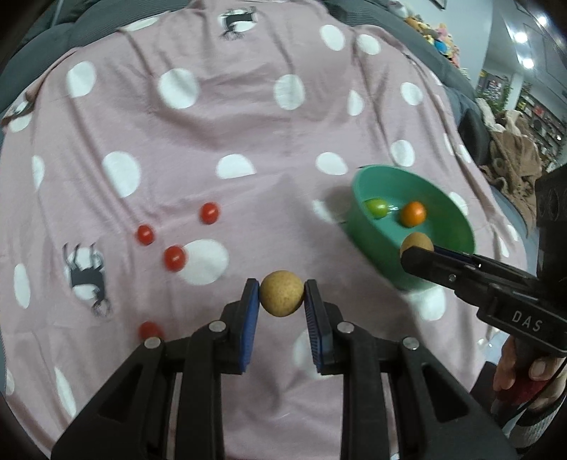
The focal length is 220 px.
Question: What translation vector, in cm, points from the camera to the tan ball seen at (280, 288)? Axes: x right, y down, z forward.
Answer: [-0.2, 2.9, 10.6]

